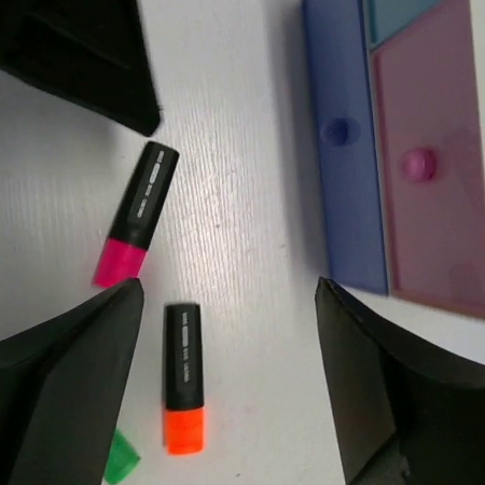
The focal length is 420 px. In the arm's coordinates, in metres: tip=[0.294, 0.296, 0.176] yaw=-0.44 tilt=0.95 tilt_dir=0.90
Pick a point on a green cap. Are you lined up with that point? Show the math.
Green cap: at (121, 459)
Going straight down, the gripper lands at: (169, 270)
Offset right in the picture ≈ -0.032 m
Offset up in the picture ≈ -0.128 m
Picture right, in the arm's axes = (cos(yaw), sin(yaw)) = (cos(-0.44), sin(-0.44)) = (0.905, -0.426)
Picture up, in the arm's axes = (-sin(yaw), cos(yaw)) = (0.426, 0.905)
Move = offset right * picture right + offset up * picture up = -0.032 * (0.905, -0.426) + (-0.128) * (0.426, 0.905) = (-0.083, -0.102) m
New position = tip + move = (0.294, 0.296) + (-0.083, -0.102) = (0.211, 0.194) m
Distance to move = sqrt((-0.083)^2 + (-0.102)^2) = 0.132 m
Lined up (within 0.02 m)? 0.132 >= 0.02, so no
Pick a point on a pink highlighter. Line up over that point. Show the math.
Pink highlighter: at (136, 216)
Going straight down, the gripper lands at: (169, 270)
Offset right in the picture ≈ -0.024 m
Offset up in the picture ≈ 0.037 m
Picture right, in the arm's axes = (cos(yaw), sin(yaw)) = (cos(-0.44), sin(-0.44)) = (0.905, -0.426)
Picture up, in the arm's axes = (-sin(yaw), cos(yaw)) = (0.426, 0.905)
Move = offset right * picture right + offset up * picture up = -0.024 * (0.905, -0.426) + 0.037 * (0.426, 0.905) = (-0.006, 0.044) m
New position = tip + move = (0.294, 0.296) + (-0.006, 0.044) = (0.288, 0.340) m
Distance to move = sqrt((-0.006)^2 + 0.044^2) = 0.044 m
Lined up to begin with (within 0.02 m)? 0.044 >= 0.02, so no
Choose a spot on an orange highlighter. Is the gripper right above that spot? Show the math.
Orange highlighter: at (182, 376)
Going straight down, the gripper lands at: (169, 270)
Offset right in the picture ≈ 0.009 m
Offset up in the picture ≈ -0.074 m
Picture right, in the arm's axes = (cos(yaw), sin(yaw)) = (cos(-0.44), sin(-0.44)) = (0.905, -0.426)
Picture up, in the arm's axes = (-sin(yaw), cos(yaw)) = (0.426, 0.905)
Move = offset right * picture right + offset up * picture up = 0.009 * (0.905, -0.426) + (-0.074) * (0.426, 0.905) = (-0.023, -0.071) m
New position = tip + move = (0.294, 0.296) + (-0.023, -0.071) = (0.271, 0.225) m
Distance to move = sqrt((-0.023)^2 + (-0.071)^2) = 0.075 m
Lined up (within 0.02 m)? 0.075 >= 0.02, so no
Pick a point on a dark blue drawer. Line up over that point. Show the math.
Dark blue drawer: at (343, 193)
Going straight down, the gripper lands at: (169, 270)
Offset right in the picture ≈ 0.118 m
Offset up in the picture ≈ 0.057 m
Picture right, in the arm's axes = (cos(yaw), sin(yaw)) = (cos(-0.44), sin(-0.44)) = (0.905, -0.426)
Picture up, in the arm's axes = (-sin(yaw), cos(yaw)) = (0.426, 0.905)
Move = offset right * picture right + offset up * picture up = 0.118 * (0.905, -0.426) + 0.057 * (0.426, 0.905) = (0.131, 0.001) m
New position = tip + move = (0.294, 0.296) + (0.131, 0.001) = (0.425, 0.297) m
Distance to move = sqrt(0.131^2 + 0.001^2) = 0.131 m
Lined up to begin with (within 0.02 m)? 0.131 >= 0.02, so no
